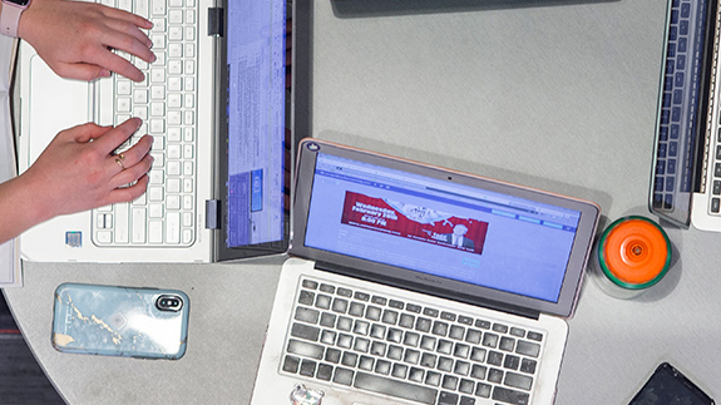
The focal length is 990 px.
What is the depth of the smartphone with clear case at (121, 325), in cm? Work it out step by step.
Opposite edges: (52, 316), (187, 325)
Actual size ~ 19.5 cm
Apparent size = sqrt((187 - 52)**2 + (325 - 316)**2) = 135 px
Depth = focal length * actual size / apparent size = 990 * 19.5 / 135 = 143.0 cm
